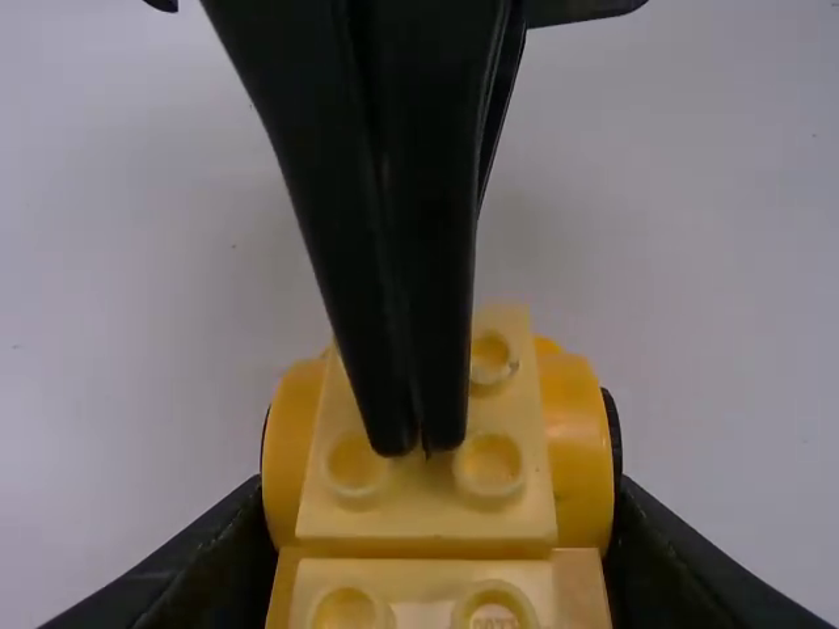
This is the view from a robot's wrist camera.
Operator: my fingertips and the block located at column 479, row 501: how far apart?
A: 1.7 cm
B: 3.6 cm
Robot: B
